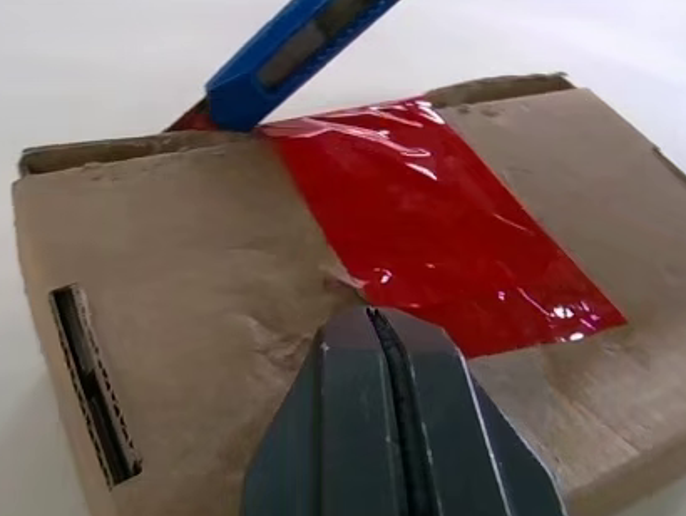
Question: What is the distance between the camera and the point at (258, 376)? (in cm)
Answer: 10.2 centimetres

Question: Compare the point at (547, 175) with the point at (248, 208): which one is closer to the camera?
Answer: the point at (248, 208)

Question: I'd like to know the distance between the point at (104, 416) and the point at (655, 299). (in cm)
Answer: 10.6 centimetres

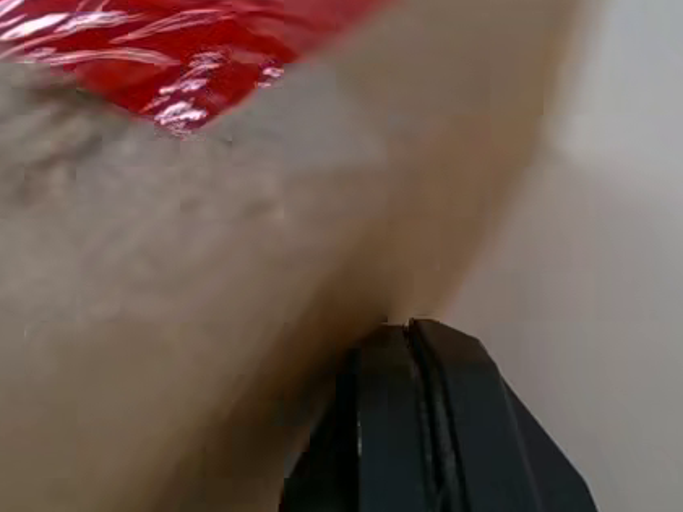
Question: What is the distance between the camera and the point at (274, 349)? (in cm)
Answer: 7.2 centimetres

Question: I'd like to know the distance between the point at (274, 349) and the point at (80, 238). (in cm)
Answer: 2.6 centimetres

